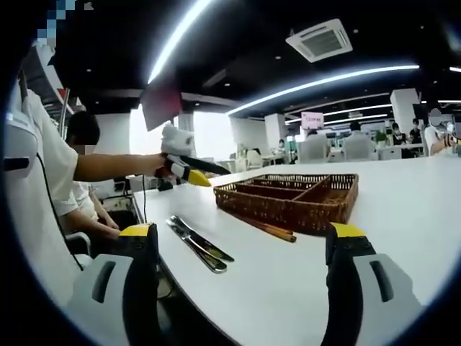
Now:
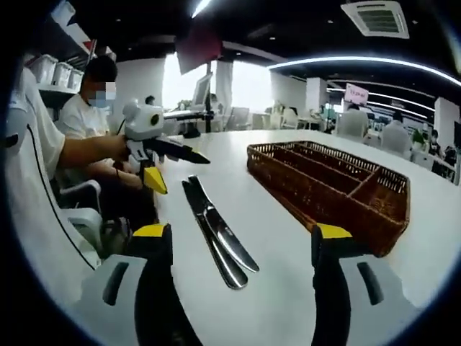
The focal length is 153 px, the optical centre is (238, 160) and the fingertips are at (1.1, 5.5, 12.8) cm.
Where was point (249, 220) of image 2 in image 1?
[222, 236]
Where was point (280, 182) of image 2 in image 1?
[242, 207]
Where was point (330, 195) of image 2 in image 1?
[278, 205]
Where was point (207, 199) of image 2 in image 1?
[188, 228]
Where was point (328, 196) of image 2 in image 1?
[277, 206]
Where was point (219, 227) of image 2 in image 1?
[200, 242]
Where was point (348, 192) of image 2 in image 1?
[292, 198]
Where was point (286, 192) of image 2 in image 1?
[249, 214]
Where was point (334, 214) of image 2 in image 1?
[286, 217]
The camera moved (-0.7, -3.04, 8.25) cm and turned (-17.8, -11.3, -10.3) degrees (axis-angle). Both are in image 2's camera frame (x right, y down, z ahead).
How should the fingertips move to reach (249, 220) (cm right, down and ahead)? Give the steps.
Same point in image 1: (222, 236)
Lens distortion: too large to triangulate
Depth by eye ~ 19.2 cm
Right of the camera ~ 1.4 cm
Down from the camera ~ 8.1 cm
Offset = (right, down, depth) - fingertips = (1.4, 8.1, 19.2) - (1.1, 5.5, 12.8) = (0.3, 2.6, 6.4) cm
If I closed now, would that point be between the fingertips? no
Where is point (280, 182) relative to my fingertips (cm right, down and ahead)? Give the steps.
Same point in image 1: (242, 207)
Lens distortion: too large to triangulate
Depth by eye ~ 25.5 cm
Right of the camera ~ 7.2 cm
Down from the camera ~ 3.7 cm
Offset = (right, down, depth) - fingertips = (7.2, 3.7, 25.5) - (1.1, 5.5, 12.8) = (6.1, -1.8, 12.7) cm
If I closed now, would that point be between the fingertips? no
